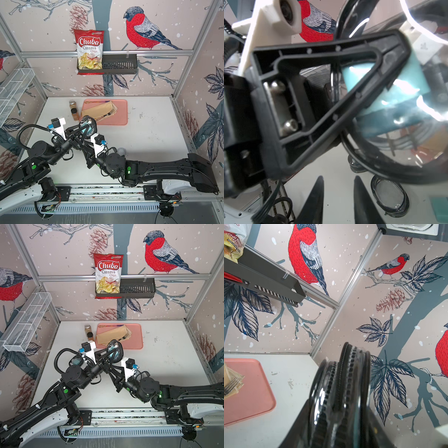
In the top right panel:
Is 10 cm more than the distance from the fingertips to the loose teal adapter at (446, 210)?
No
